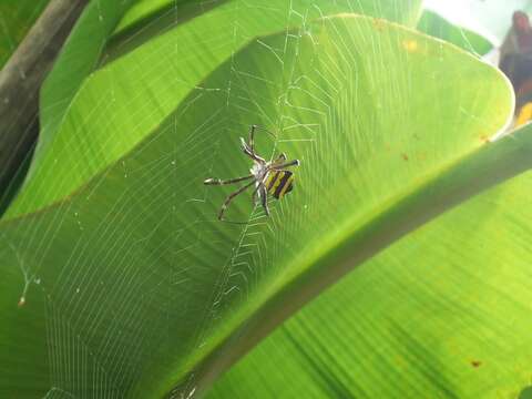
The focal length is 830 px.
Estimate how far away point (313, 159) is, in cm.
30.6
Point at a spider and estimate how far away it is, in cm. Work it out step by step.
Pixel: (259, 176)
Opposite edges: (218, 213), (298, 160)
Size in pixels = sqrt((298 - 218)**2 + (213 - 160)**2) = 96 px
Actual size ~ 3.6 cm
Distance = focal length * actual size / size in pixels = 830 * 3.6 / 96 = 31.1 cm
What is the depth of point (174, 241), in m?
0.276
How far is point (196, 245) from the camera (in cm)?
28.5
